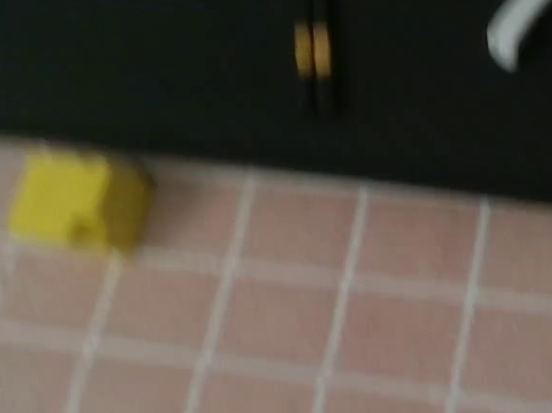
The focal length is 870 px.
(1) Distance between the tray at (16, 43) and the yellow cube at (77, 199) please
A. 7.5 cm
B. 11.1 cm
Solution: B.
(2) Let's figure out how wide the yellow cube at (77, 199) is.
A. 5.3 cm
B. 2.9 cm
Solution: A.
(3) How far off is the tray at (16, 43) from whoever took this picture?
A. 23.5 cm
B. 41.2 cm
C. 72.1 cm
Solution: B.
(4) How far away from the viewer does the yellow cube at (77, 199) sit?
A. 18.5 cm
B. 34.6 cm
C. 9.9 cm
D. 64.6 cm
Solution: B.
